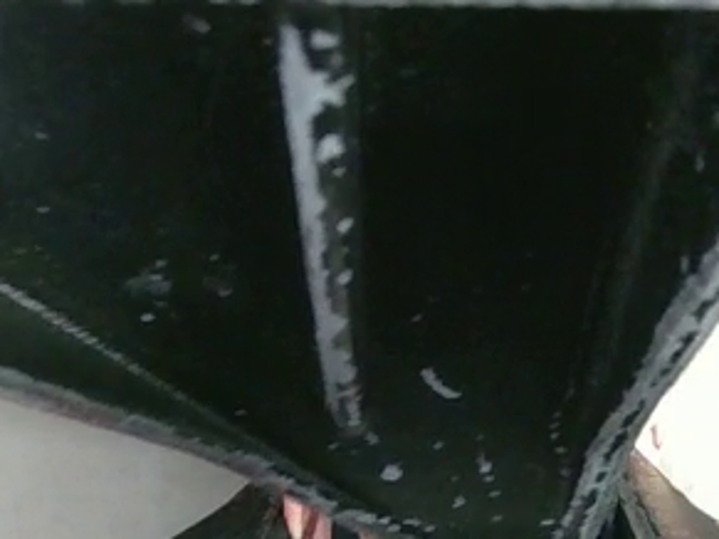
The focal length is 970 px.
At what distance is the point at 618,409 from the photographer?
0.225 feet

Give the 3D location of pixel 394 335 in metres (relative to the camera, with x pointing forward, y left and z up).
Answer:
(0.064, -0.002, -0.004)

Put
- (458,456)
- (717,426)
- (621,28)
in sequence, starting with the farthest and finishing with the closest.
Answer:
(717,426) > (458,456) > (621,28)

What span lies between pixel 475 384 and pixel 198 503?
86 millimetres

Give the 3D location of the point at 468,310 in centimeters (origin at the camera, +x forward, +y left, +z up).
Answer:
(6.2, -0.7, -0.3)

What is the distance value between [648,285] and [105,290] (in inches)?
1.33

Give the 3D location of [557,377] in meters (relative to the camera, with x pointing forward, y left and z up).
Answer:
(0.067, -0.014, -0.008)

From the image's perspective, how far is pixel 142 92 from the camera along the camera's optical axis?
5.0cm

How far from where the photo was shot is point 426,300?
6.1cm

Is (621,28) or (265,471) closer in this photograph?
(621,28)

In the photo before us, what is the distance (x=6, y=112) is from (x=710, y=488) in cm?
11.7

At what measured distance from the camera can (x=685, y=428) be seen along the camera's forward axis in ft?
0.45

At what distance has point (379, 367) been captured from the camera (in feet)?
0.22

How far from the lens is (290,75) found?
4.9 cm

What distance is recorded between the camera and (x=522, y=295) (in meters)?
0.06

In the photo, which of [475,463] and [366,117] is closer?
[366,117]

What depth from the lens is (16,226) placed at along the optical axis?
57 mm

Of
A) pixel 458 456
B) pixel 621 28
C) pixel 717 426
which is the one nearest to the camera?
pixel 621 28

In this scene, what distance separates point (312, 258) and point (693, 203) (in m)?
0.02

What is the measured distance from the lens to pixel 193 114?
0.169ft

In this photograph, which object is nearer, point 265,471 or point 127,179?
point 127,179

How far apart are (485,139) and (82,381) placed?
0.102 feet
